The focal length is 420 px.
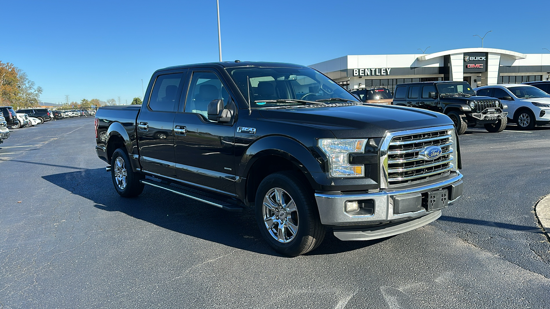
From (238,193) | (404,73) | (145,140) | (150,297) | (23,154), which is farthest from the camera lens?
(404,73)

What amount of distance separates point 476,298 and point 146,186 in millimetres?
6344

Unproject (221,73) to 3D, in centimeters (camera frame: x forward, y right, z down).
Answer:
(509, -65, -98)

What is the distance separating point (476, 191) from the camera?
668 centimetres

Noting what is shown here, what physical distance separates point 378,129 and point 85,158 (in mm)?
11265

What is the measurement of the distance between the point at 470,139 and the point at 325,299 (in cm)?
1274

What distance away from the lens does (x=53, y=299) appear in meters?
3.48

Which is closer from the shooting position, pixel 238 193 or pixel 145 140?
pixel 238 193

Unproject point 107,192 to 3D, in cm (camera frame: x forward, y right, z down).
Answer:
(768, -306, 70)

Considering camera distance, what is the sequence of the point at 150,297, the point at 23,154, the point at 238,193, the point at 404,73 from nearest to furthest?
the point at 150,297, the point at 238,193, the point at 23,154, the point at 404,73

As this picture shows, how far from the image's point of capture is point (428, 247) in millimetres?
4434

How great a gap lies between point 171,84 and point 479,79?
51808 mm

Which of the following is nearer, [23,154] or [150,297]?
[150,297]

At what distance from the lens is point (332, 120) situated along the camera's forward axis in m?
3.91

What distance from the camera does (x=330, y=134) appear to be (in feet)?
12.3

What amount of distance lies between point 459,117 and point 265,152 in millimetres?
12655

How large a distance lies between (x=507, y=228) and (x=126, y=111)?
5712 millimetres

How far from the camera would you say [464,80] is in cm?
5084

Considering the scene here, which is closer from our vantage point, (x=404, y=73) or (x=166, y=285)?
(x=166, y=285)

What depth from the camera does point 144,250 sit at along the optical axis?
4582 mm

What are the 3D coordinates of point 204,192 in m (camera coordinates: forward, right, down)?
(5.30, -0.89, 0.48)

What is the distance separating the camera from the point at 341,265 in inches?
158

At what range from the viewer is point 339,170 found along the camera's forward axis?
12.3 feet
